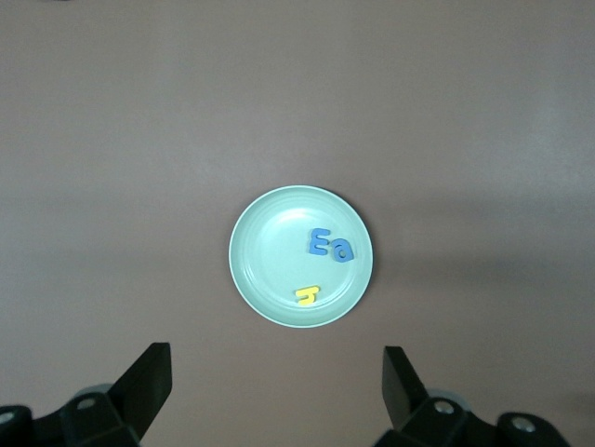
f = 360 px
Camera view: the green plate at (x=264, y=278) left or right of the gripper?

left

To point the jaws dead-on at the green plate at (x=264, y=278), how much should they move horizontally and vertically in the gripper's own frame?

4.3 cm to the left and 4.5 cm down

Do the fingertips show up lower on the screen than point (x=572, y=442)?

no

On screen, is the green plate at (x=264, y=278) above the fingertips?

yes

